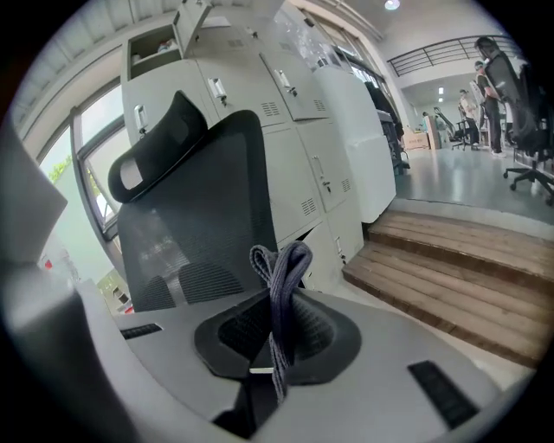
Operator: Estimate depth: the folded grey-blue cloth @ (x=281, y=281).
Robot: 3.6 inches
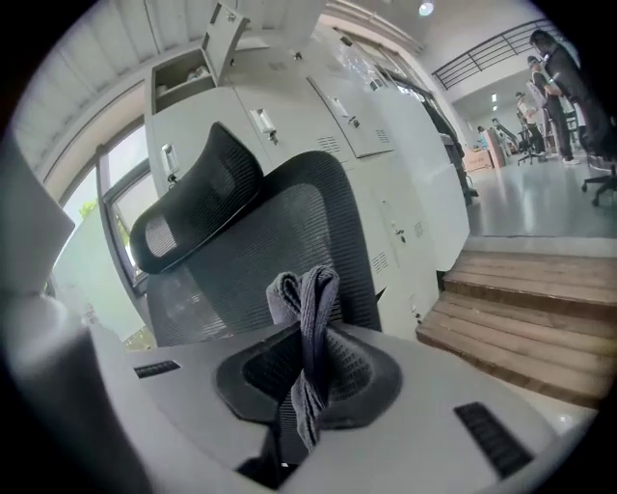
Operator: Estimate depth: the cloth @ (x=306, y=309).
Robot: 3.7 inches
